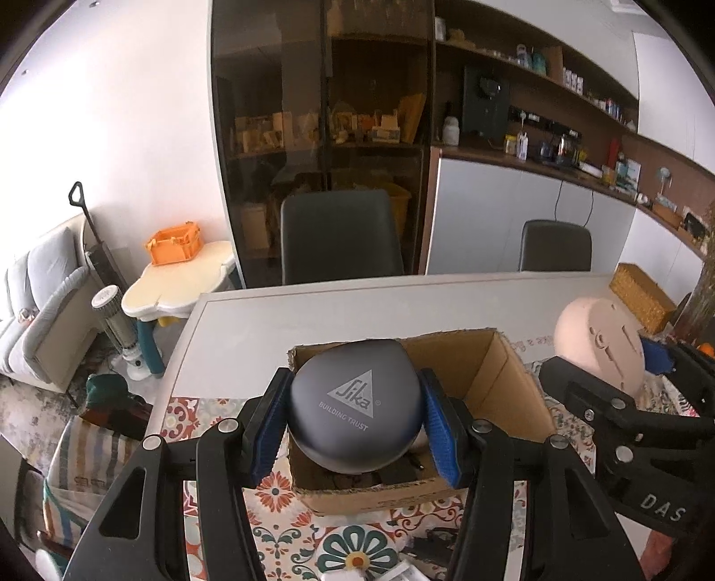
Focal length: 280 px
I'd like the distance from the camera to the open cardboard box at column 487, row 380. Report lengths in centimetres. approximately 31.0 centimetres
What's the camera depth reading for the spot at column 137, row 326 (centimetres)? approximately 106.3 centimetres
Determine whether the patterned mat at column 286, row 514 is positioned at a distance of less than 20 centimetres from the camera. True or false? false
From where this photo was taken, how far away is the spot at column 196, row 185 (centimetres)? approximately 122.3 centimetres
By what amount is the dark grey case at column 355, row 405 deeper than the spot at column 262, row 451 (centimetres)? approximately 2.3 centimetres
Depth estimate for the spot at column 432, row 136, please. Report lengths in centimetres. approximately 91.6 centimetres
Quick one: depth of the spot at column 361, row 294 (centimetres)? approximately 60.1 centimetres
